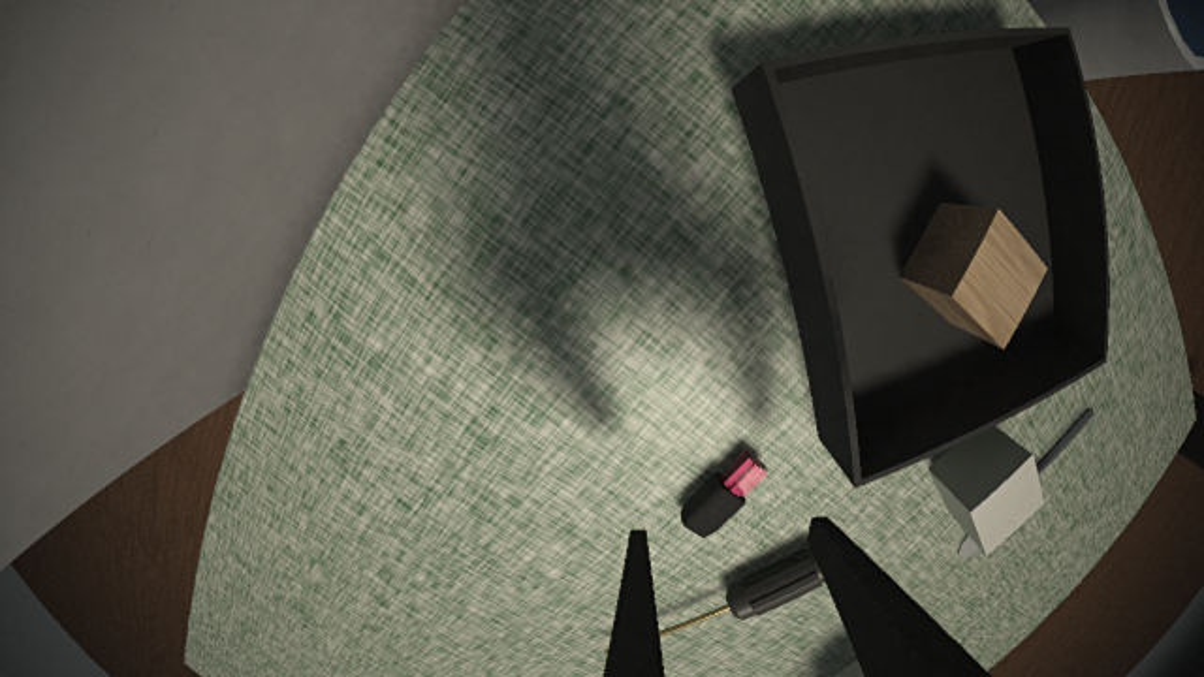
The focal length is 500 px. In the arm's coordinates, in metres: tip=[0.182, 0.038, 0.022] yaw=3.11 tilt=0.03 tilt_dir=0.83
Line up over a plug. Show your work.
Plug: pixel (721, 495)
Where the gripper would land: (707, 461)
Error right in the image ≈ 0.003 m
Error up in the image ≈ -0.008 m
Image right, in the arm's axes = (cos(yaw), sin(yaw)) = (cos(3.11), sin(3.11)) = (-1.000, 0.032)
Image up, in the arm's axes = (-sin(yaw), cos(yaw)) = (-0.032, -1.000)
Move = error right · image right + error up · image up = 0.003 · (-1.000, 0.032) + (-0.008) · (-0.032, -1.000) = (-0.003, 0.008) m
New position = tip + move = (0.182, 0.038) + (-0.003, 0.008) = (0.179, 0.046) m
Length of the move = √((-0.003)² + 0.008²) = 0.009 m
Lined up to begin with (within 0.02 m)? 0.009 < 0.02, so yes
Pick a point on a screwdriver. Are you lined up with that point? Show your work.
Screwdriver: pixel (766, 589)
Where the gripper would land: (707, 461)
Error right in the image ≈ 0.030 m
Error up in the image ≈ -0.062 m
Image right, in the arm's axes = (cos(yaw), sin(yaw)) = (cos(3.11), sin(3.11)) = (-1.000, 0.032)
Image up, in the arm's axes = (-sin(yaw), cos(yaw)) = (-0.032, -1.000)
Move = error right · image right + error up · image up = 0.030 · (-1.000, 0.032) + (-0.062) · (-0.032, -1.000) = (-0.028, 0.063) m
New position = tip + move = (0.182, 0.038) + (-0.028, 0.063) = (0.154, 0.101) m
Length of the move = √((-0.028)² + 0.063²) = 0.069 m
Lined up (within 0.02 m)? 0.069 ≥ 0.02, so no
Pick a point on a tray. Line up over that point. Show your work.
Tray: pixel (885, 205)
Where the gripper would land: (707, 461)
Error right in the image ≈ 0.064 m
Error up in the image ≈ 0.104 m
Image right, in the arm's axes = (cos(yaw), sin(yaw)) = (cos(3.11), sin(3.11)) = (-1.000, 0.032)
Image up, in the arm's axes = (-sin(yaw), cos(yaw)) = (-0.032, -1.000)
Move = error right · image right + error up · image up = 0.064 · (-1.000, 0.032) + 0.104 · (-0.032, -1.000) = (-0.067, -0.102) m
New position = tip + move = (0.182, 0.038) + (-0.067, -0.102) = (0.115, -0.064) m
Length of the move = √((-0.067)² + (-0.102)²) = 0.122 m
Lined up to begin with (within 0.02 m)? 0.122 ≥ 0.02, so no
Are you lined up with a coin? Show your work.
Coin: pixel (967, 548)
Where the gripper would land: (707, 461)
Error right in the image ≈ 0.161 m
Error up in the image ≈ -0.072 m
Image right, in the arm's axes = (cos(yaw), sin(yaw)) = (cos(3.11), sin(3.11)) = (-1.000, 0.032)
Image up, in the arm's axes = (-sin(yaw), cos(yaw)) = (-0.032, -1.000)
Move = error right · image right + error up · image up = 0.161 · (-1.000, 0.032) + (-0.072) · (-0.032, -1.000) = (-0.159, 0.077) m
New position = tip + move = (0.182, 0.038) + (-0.159, 0.077) = (0.023, 0.115) m
Length of the move = √((-0.159)² + 0.077²) = 0.177 m
Lined up (within 0.02 m)? 0.177 ≥ 0.02, so no
